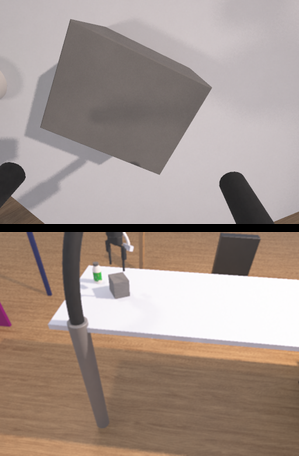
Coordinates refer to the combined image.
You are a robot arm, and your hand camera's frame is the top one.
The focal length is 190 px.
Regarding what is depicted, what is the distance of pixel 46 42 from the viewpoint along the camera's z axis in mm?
205

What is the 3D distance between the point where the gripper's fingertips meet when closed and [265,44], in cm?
20.2

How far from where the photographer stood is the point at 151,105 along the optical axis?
132 mm

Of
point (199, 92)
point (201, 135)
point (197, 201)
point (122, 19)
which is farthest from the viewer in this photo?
point (197, 201)

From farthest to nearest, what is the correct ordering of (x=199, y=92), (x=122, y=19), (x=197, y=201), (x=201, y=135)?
(x=197, y=201) > (x=201, y=135) > (x=122, y=19) > (x=199, y=92)

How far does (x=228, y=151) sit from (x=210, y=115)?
58mm

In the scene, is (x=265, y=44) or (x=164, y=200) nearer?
(x=265, y=44)

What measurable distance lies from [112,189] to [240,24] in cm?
26.2

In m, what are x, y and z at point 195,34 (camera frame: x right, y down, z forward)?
(0.048, -0.081, 0.198)

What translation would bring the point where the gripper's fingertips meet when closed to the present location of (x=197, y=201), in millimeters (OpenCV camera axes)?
(83, 103, 195)

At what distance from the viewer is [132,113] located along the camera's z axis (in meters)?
0.14

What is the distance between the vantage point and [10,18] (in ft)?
0.65

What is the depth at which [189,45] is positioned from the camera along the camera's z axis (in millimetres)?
202

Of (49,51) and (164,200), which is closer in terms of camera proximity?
(49,51)

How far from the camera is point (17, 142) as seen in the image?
25.2 centimetres

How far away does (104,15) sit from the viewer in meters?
0.19

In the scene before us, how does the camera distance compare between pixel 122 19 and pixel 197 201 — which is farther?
pixel 197 201

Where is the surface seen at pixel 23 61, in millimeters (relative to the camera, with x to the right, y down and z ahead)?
(-141, -57, 213)

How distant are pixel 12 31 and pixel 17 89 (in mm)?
64

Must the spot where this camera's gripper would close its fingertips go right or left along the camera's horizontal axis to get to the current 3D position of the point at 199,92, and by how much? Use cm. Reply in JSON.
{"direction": "right", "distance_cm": 4.5}

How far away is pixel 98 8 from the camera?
0.629 ft

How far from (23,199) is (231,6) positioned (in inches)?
14.68

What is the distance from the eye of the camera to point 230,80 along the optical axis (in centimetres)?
21.5

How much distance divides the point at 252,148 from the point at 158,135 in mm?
166

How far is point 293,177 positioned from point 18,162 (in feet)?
1.24

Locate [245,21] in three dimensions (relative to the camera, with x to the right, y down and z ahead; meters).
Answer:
(0.097, -0.092, 0.193)

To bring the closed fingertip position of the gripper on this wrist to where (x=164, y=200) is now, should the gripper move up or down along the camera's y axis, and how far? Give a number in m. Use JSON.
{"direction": "down", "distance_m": 0.102}
